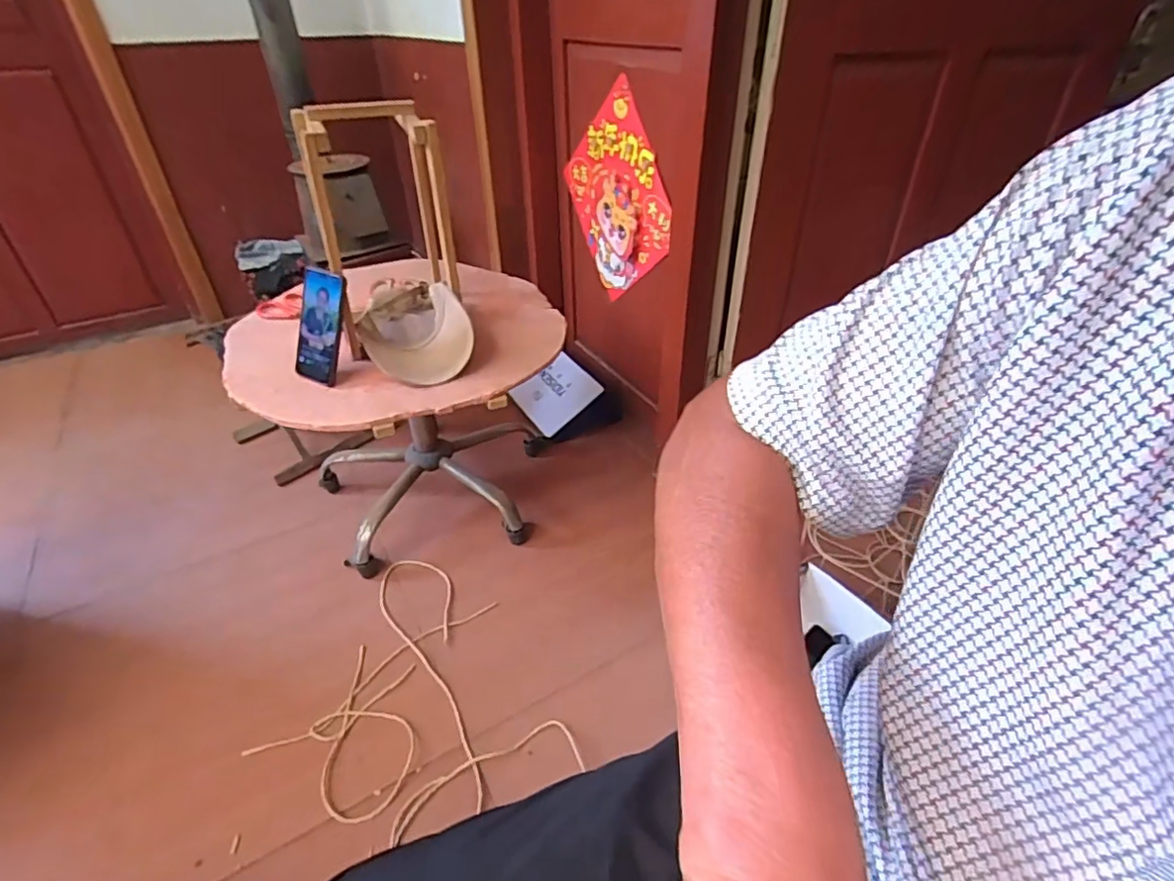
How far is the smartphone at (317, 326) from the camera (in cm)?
85.0
